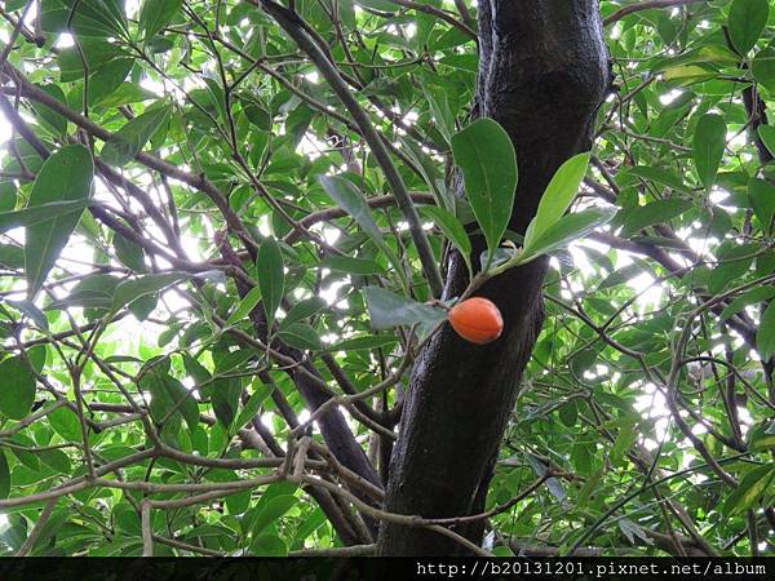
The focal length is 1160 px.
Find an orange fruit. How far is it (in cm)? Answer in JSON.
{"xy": [477, 320], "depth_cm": 60.0}
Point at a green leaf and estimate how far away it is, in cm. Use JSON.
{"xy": [60, 227], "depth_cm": 67.9}
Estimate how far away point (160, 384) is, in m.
0.882
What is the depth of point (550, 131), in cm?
71.5
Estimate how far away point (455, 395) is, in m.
0.764
